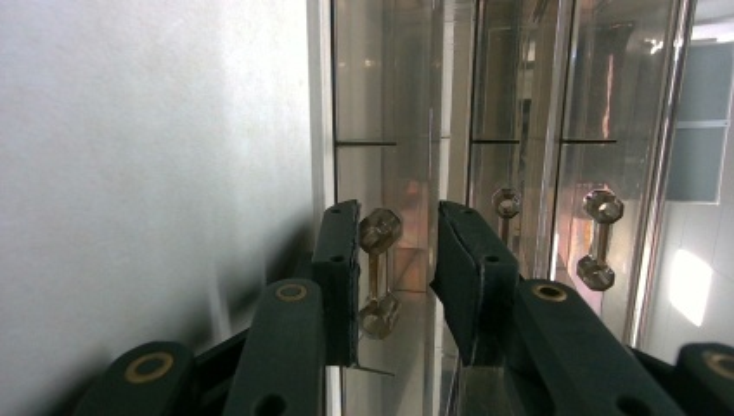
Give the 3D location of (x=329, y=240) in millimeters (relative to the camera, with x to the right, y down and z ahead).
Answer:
(-7, 7, 76)

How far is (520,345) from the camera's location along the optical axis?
0.209ft

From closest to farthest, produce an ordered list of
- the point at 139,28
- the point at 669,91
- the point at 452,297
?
the point at 139,28 < the point at 452,297 < the point at 669,91

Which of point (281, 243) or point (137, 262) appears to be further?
point (281, 243)

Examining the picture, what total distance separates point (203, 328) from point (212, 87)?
0.042 m

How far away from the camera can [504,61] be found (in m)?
0.140

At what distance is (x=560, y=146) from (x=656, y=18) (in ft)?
0.165

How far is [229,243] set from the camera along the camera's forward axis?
73 mm

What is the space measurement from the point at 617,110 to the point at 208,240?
5.55 inches

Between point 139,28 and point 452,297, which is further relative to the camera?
point 452,297

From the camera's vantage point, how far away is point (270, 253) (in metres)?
0.087

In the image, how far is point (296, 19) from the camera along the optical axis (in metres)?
0.093

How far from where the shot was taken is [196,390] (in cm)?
5.0

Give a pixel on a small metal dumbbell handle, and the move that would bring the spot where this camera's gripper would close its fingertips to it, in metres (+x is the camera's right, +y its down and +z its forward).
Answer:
[379,231], offset (-0.006, -0.001, -0.023)

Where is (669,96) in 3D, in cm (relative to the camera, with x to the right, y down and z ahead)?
(10.4, -3.8, 12.8)

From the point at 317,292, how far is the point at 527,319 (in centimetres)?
3.4

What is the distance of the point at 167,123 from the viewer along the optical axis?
2.26 inches

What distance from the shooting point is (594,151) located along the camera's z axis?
137 mm
